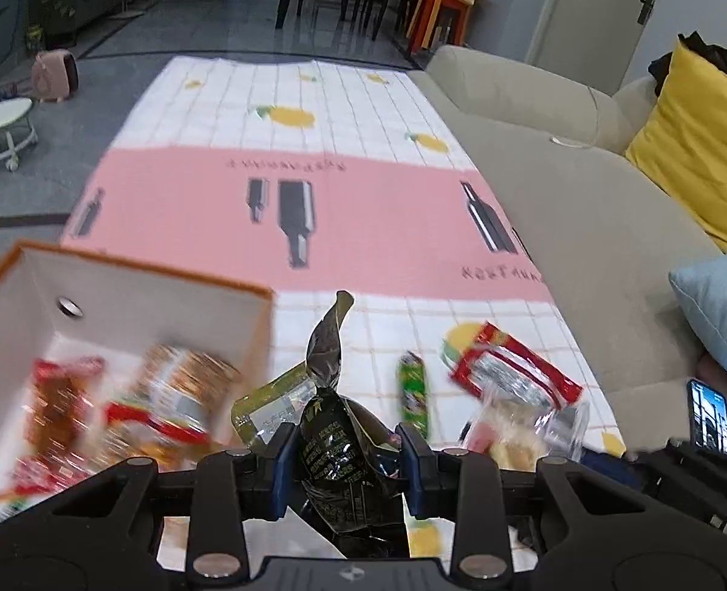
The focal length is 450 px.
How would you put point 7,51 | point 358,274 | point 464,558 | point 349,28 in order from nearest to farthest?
point 464,558
point 358,274
point 7,51
point 349,28

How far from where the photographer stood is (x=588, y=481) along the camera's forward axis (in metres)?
0.079

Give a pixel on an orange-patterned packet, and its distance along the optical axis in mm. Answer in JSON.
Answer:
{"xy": [180, 389], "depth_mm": 285}

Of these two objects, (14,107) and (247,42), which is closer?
(14,107)

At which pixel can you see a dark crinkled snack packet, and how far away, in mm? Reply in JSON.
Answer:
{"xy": [334, 443], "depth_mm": 135}

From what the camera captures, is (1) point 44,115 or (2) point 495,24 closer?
(1) point 44,115

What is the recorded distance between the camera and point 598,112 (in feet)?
3.611

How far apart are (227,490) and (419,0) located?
3118 mm

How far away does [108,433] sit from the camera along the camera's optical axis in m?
0.287

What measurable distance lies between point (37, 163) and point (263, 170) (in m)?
1.201

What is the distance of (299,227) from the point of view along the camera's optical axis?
531mm

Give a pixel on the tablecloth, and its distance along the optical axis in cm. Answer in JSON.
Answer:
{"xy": [350, 121], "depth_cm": 77.4}

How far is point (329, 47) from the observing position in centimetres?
269.1

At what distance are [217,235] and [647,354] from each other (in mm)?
560

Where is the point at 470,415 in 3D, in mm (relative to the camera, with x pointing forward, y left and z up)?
(392, -97, -107)

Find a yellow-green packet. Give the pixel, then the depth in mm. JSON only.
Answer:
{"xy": [268, 407], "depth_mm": 155}

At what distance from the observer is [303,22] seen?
10.318 feet

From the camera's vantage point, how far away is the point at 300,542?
285 millimetres

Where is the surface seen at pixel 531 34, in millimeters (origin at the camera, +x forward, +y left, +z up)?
(2233, -996, 1554)

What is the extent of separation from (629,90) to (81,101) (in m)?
2.137

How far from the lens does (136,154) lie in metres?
0.592

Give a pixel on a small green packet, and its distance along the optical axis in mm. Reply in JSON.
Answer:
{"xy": [413, 398], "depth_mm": 367}

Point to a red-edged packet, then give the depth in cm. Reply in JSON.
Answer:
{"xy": [514, 373], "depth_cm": 40.1}
